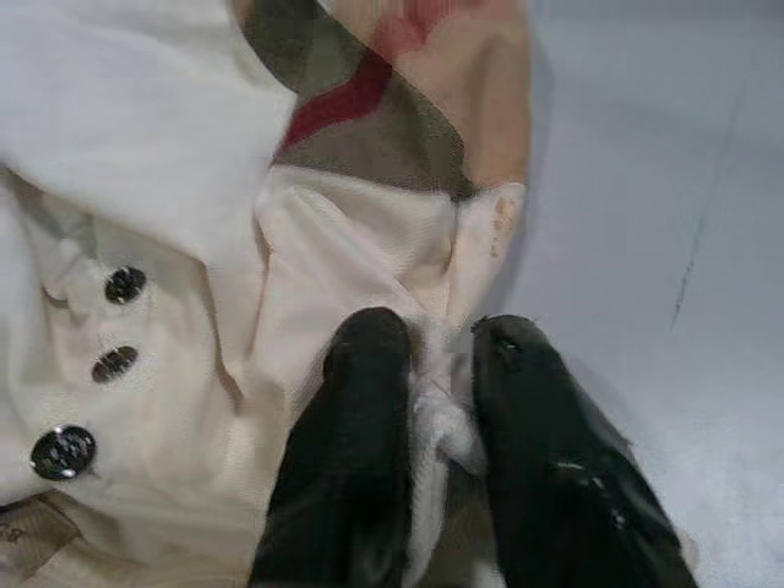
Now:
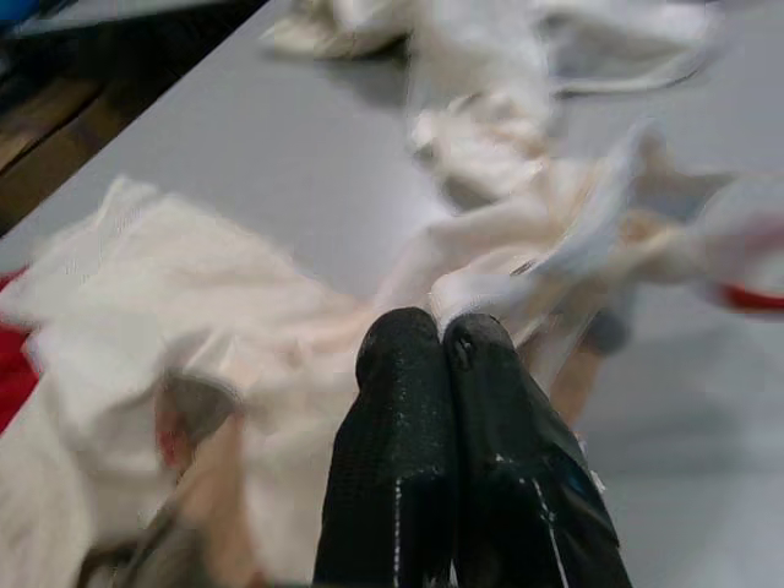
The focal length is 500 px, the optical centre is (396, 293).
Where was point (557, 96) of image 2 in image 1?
out of view
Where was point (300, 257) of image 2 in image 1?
out of view
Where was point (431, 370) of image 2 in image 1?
on the gripper
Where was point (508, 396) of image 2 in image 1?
on the gripper
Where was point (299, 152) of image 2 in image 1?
out of view
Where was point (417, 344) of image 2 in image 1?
on the gripper
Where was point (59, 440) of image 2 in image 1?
out of view
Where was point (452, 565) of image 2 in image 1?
on the gripper
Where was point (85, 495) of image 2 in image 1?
out of view
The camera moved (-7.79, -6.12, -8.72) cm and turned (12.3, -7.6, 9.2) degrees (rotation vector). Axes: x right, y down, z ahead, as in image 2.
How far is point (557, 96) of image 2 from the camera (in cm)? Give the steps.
Match in image 1: out of view, so can't triangulate
Depth by eye ≈ 39.6 cm
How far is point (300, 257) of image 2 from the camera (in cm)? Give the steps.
Match in image 1: out of view, so can't triangulate
Depth by eye ≈ 35.6 cm
